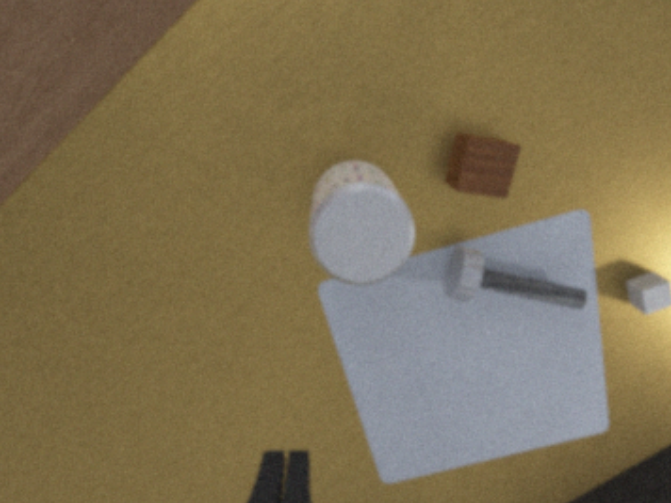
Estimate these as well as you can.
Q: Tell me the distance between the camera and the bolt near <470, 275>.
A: 42.0 cm
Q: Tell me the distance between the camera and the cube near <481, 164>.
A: 39.5 cm
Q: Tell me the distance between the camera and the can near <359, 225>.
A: 33.9 cm
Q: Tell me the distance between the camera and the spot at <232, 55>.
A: 40.7 cm
